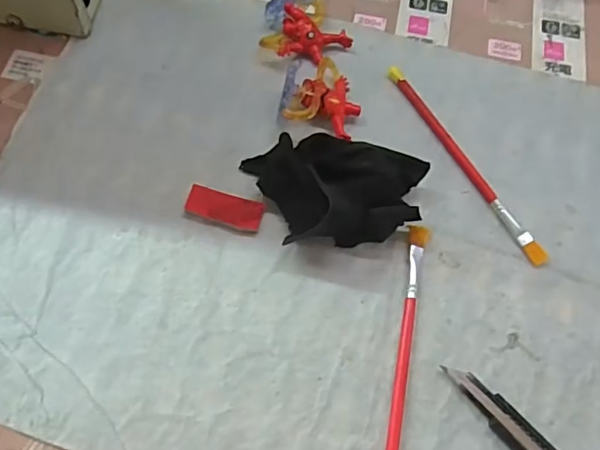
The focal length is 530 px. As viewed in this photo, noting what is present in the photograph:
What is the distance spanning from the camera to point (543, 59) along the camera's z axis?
37.0 cm

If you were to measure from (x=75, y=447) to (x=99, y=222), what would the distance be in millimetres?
118

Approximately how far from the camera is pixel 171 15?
366mm

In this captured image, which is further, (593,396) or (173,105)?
(173,105)

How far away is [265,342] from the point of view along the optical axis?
27.6cm

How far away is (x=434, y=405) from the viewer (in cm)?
26.8

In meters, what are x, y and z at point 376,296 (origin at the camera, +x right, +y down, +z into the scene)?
(0.042, 0.039, 0.291)

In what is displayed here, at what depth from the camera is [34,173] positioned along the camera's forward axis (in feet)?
1.021

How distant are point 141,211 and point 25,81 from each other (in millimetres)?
123

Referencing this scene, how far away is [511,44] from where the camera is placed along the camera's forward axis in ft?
1.227

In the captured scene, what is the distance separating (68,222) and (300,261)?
13.3cm

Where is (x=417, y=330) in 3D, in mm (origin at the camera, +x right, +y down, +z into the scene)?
(63, 57, 284)

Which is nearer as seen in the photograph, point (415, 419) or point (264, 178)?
point (415, 419)

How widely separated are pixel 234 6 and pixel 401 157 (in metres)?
0.172

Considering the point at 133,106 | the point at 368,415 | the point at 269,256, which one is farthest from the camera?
the point at 133,106

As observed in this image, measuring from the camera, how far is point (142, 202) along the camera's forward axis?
0.307 metres

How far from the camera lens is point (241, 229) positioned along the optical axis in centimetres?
30.1

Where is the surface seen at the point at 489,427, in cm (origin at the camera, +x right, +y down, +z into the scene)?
(9.5, 10.1, 26.6)

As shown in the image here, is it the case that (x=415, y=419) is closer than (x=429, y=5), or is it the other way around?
(x=415, y=419)

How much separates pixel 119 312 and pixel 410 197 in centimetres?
17.7

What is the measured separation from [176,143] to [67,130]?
0.222ft

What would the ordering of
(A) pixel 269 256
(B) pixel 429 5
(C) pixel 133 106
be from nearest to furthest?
1. (A) pixel 269 256
2. (C) pixel 133 106
3. (B) pixel 429 5

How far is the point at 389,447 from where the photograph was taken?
0.256m
